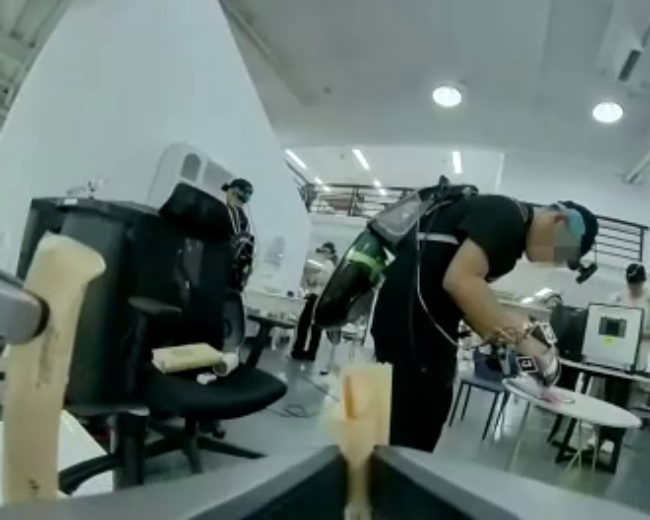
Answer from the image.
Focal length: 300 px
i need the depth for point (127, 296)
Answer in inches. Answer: 45.6 in
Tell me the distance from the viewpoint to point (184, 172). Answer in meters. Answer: 2.482 m
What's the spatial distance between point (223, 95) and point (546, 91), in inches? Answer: 205.1 in
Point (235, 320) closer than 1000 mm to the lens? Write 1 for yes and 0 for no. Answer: 0
